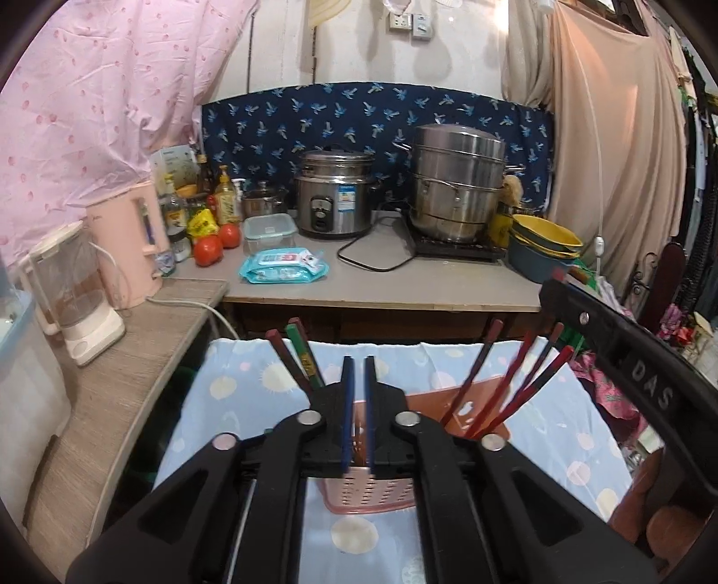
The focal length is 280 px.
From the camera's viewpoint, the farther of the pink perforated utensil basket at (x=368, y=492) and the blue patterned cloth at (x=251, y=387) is the blue patterned cloth.
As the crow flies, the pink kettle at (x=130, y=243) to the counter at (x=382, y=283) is 22.2 inches.
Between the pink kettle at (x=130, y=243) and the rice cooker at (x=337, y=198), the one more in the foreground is the pink kettle.
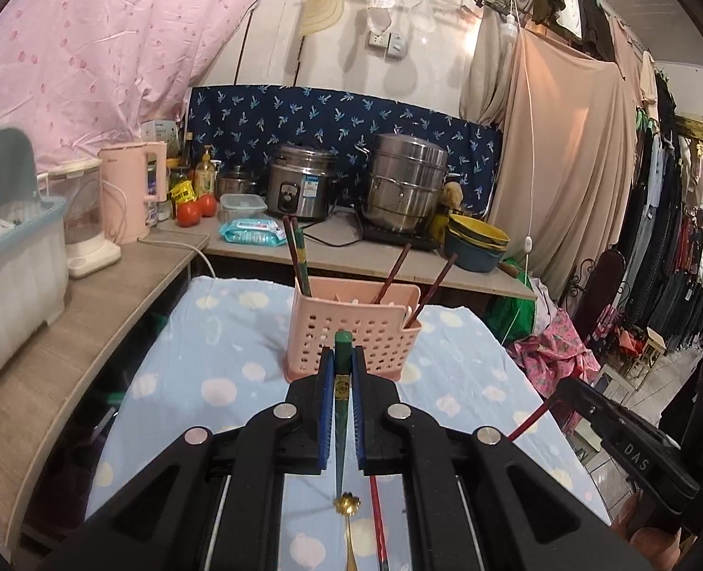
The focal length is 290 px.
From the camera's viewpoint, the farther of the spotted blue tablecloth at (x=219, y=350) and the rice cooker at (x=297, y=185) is the rice cooker.
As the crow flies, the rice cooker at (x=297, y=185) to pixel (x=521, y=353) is 42.3 inches.
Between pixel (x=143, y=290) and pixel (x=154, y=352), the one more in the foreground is pixel (x=154, y=352).
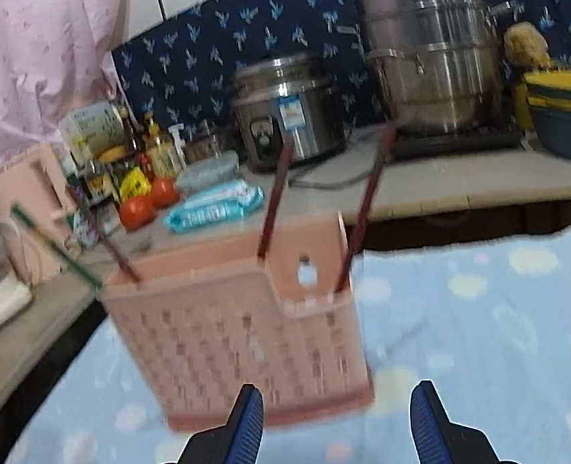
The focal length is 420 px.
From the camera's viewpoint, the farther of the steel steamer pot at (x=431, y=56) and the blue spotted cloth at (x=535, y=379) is the steel steamer pot.
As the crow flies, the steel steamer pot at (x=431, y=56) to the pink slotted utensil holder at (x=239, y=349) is 25.7 inches.
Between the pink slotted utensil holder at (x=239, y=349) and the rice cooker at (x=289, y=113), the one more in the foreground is the pink slotted utensil holder.
